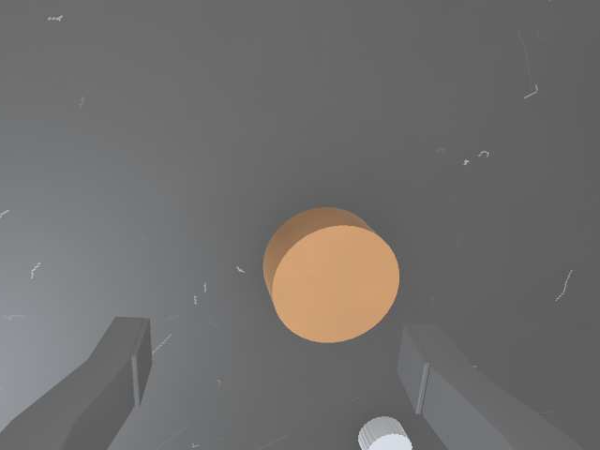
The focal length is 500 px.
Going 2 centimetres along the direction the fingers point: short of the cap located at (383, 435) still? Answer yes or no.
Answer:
Yes
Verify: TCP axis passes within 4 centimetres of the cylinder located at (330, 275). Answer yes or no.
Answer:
Yes
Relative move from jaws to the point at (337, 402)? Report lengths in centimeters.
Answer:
Right by 3.3 centimetres, down by 6.6 centimetres, forward by 5.2 centimetres
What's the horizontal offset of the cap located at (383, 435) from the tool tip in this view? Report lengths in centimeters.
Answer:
Right by 5.3 centimetres
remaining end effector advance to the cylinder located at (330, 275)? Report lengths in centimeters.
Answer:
About 3.0 centimetres
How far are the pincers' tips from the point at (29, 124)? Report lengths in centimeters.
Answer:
About 11.1 centimetres
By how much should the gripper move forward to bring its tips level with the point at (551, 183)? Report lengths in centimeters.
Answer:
About 6.4 centimetres
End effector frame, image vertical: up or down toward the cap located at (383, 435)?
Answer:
Down
